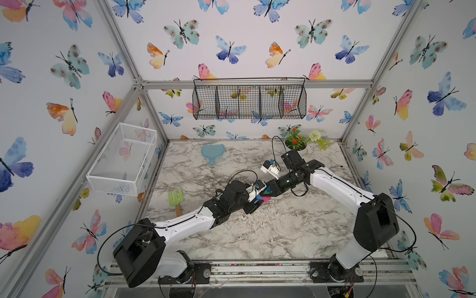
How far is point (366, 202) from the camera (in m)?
0.47
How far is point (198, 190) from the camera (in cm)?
99.8
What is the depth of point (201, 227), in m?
0.55
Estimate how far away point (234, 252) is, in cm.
80.8
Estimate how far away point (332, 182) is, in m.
0.55
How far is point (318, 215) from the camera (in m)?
0.92
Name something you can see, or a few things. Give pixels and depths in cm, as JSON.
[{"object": "aluminium front rail", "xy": [262, 274], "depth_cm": 76.2}]
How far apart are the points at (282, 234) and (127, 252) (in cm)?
62.4
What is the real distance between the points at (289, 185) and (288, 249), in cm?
31.0
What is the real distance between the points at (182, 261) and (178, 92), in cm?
81.3
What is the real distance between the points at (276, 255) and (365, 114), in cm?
89.7
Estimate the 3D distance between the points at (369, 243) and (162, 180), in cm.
97.2
